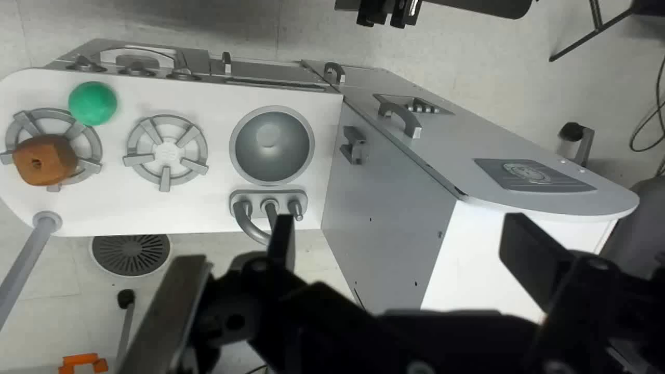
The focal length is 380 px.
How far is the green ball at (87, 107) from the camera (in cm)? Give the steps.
Physical size ≈ 6.5 cm
Edges: (76, 119), (108, 87)
Apparent size = √((108 − 76)² + (119 − 87)²) = 45 px
Depth = focal length × physical size / apparent size = 380 × 6.5 / 45 = 54.9 cm
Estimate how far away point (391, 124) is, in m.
0.549
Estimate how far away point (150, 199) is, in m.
0.694
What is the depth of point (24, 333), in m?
1.270
